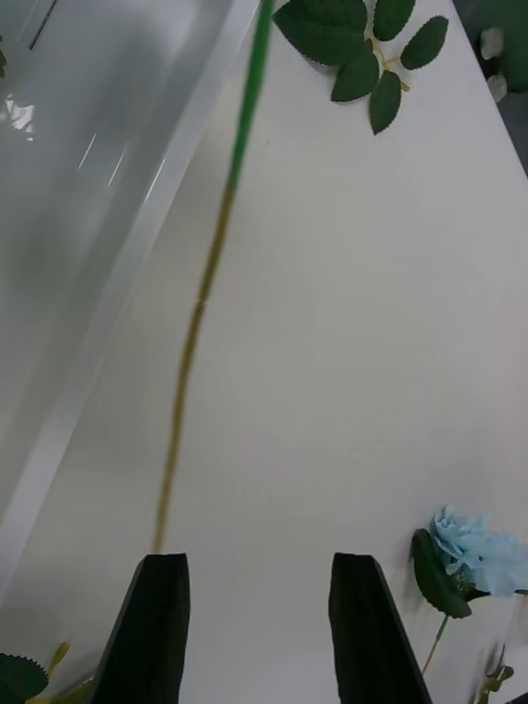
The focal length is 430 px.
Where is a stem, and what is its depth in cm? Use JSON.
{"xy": [439, 634], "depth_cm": 55.2}
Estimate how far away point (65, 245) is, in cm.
20.0
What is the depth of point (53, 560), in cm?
21.8
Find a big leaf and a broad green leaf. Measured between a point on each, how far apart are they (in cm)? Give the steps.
Big leaf: pixel (429, 573), depth ≈ 44.7 cm
Broad green leaf: pixel (428, 42), depth ≈ 32.7 cm
Offset across the image ≈ 47.2 cm
Depth offset = 44.7 - 32.7 = 12.0 cm
Straight-line distance = √(offset across the image² + depth offset²) = √(47.2² + 12.0²) = 48.7 cm
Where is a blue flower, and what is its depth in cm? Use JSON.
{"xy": [479, 556], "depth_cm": 45.1}
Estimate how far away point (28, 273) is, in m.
0.191
